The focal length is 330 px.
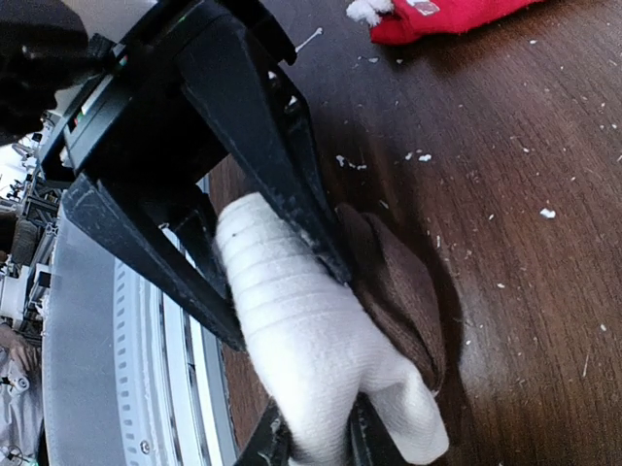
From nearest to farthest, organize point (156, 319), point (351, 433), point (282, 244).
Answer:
1. point (351, 433)
2. point (282, 244)
3. point (156, 319)

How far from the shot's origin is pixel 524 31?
0.10 meters

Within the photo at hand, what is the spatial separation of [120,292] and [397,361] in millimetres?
245

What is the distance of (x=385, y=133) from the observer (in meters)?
0.13

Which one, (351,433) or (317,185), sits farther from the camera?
(317,185)

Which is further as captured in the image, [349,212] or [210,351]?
[210,351]

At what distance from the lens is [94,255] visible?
315 mm

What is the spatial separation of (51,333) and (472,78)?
0.64 metres

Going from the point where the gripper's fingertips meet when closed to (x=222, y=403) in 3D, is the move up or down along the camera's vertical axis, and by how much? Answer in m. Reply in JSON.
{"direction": "down", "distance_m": 0.033}

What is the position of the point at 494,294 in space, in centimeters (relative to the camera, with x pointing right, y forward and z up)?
(5.5, 9.1, -2.0)

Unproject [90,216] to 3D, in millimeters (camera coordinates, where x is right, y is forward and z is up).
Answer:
(-72, 89, 4)

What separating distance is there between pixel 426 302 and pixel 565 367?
0.161 ft

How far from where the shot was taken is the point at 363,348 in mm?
79

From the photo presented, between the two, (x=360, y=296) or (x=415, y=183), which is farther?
(x=415, y=183)

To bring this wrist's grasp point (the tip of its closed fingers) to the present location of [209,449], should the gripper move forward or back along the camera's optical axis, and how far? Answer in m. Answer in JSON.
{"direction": "forward", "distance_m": 0.048}

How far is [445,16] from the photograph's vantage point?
0.11m

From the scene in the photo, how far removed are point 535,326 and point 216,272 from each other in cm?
11.1

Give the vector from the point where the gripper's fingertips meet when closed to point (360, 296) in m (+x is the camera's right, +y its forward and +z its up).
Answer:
(0.012, 0.004, 0.035)

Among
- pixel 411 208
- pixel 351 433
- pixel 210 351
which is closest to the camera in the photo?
pixel 351 433

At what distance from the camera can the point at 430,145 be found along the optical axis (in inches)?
4.66

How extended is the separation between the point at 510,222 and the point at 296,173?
0.07 m

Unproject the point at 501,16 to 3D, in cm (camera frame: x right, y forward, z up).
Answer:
(7.9, 10.4, 9.1)

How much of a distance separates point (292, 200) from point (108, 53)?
0.254 feet

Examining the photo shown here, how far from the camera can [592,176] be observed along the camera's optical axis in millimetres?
79

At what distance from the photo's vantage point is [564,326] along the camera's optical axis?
0.246 feet

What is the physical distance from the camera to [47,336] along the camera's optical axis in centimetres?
43.6

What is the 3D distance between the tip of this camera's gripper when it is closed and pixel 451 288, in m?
0.06
